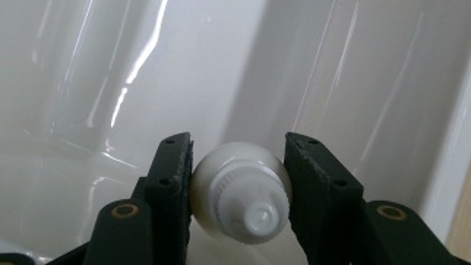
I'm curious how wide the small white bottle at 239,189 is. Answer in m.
About 0.028 m.

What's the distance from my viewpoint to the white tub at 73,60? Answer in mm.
About 210 mm.

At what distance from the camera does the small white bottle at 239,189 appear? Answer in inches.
About 3.2 in.

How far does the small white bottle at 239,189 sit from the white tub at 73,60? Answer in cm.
About 17.3 cm.

